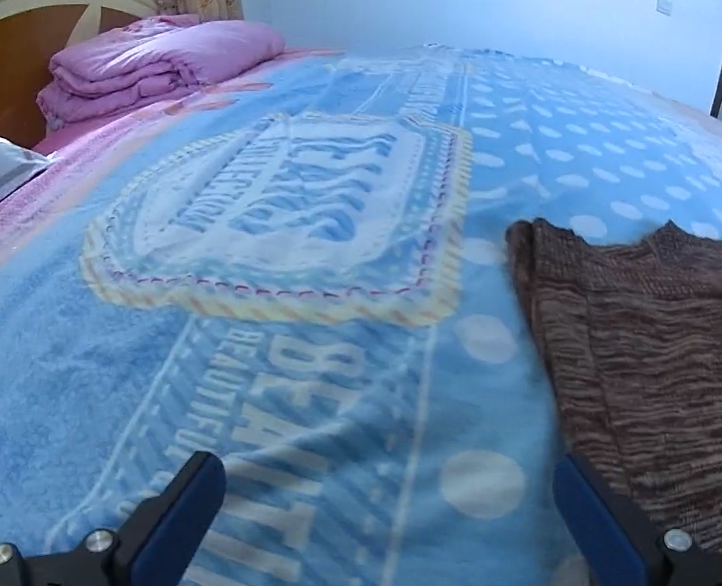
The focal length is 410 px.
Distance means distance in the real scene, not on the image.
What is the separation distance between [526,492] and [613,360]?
0.077 m

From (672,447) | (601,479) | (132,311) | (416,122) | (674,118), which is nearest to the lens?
(601,479)

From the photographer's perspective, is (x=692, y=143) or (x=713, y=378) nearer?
(x=713, y=378)

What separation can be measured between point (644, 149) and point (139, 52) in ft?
2.989

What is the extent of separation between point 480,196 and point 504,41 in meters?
1.899

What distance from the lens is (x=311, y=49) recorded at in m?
1.066

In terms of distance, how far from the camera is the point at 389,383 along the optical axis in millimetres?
159

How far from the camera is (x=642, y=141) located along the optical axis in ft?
1.410

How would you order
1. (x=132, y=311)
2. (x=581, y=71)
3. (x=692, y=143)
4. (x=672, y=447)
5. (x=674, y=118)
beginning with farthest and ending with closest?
(x=581, y=71) > (x=674, y=118) > (x=692, y=143) > (x=132, y=311) > (x=672, y=447)

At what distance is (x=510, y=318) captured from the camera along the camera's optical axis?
186mm

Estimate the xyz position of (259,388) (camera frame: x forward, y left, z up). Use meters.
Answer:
(0.160, 0.043, -0.039)

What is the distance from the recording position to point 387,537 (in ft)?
0.367

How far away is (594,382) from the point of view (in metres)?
0.145

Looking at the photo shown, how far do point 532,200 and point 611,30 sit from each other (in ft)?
6.630

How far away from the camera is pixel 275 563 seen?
0.106 m

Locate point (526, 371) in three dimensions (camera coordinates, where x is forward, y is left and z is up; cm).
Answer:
(16.2, -7.2, -3.3)

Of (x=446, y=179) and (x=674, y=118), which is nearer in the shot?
(x=446, y=179)

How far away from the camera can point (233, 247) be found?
24.2 centimetres

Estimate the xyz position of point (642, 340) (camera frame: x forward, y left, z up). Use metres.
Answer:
(0.161, -0.137, -0.020)

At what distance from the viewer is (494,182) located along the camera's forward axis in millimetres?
299

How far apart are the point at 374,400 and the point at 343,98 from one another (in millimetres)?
454

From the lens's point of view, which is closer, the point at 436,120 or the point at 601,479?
the point at 601,479

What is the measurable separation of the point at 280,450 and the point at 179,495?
6.0 cm
